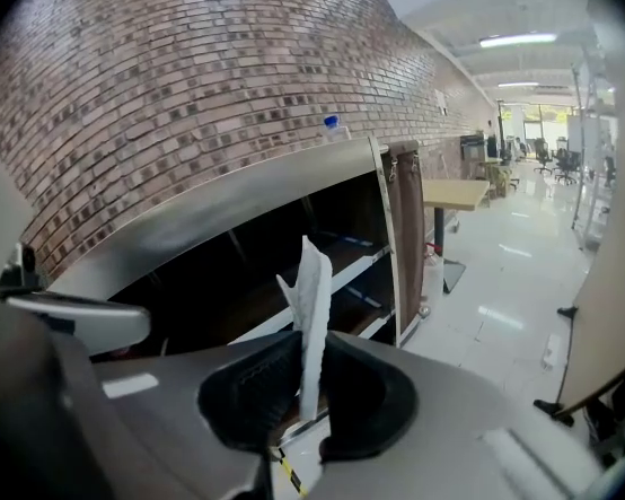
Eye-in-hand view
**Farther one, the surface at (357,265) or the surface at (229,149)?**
the surface at (229,149)

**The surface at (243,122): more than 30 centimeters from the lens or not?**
yes

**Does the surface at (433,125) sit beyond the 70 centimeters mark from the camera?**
yes

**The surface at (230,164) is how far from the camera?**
64.3 centimeters

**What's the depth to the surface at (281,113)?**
68.0 centimeters

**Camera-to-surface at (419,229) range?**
59.4 centimeters

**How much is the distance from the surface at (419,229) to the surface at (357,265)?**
33.6 centimeters

